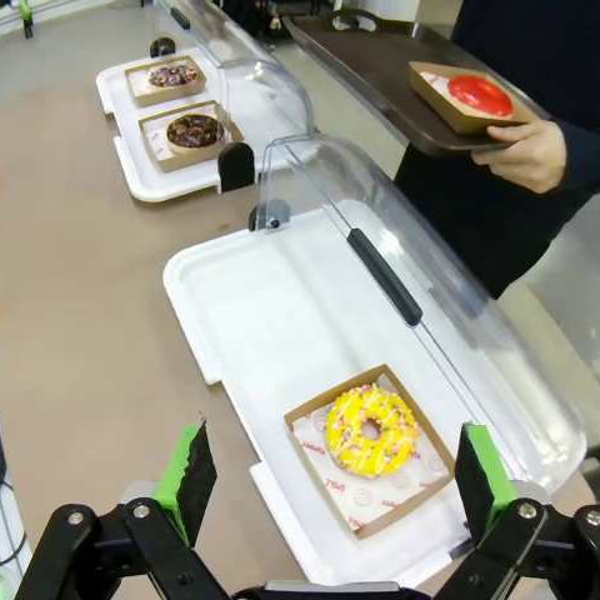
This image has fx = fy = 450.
**For my lab report, what is the width of the yellow donut at (x=365, y=456)? [mm] Return JSON.**
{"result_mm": 91}

**Which is the closer of the two, the brown cardboard box at (x=363, y=530) or the chocolate donut at (x=193, y=131)? Return JSON.**
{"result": "brown cardboard box"}

